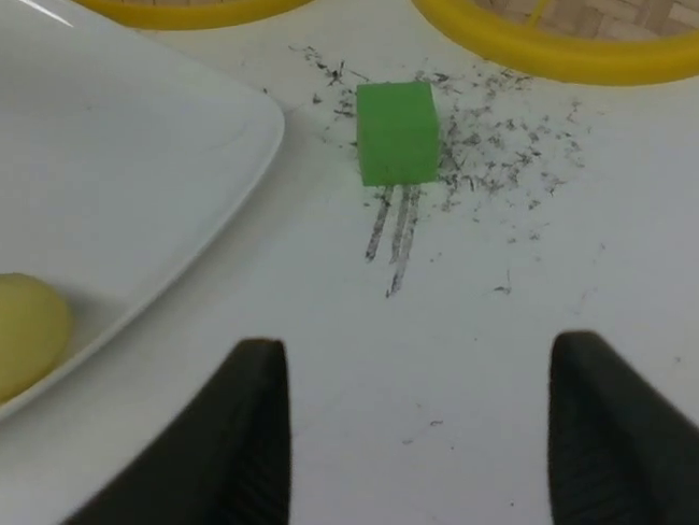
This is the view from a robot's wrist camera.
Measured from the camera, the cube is 44 cm away.
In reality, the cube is 4 cm wide.
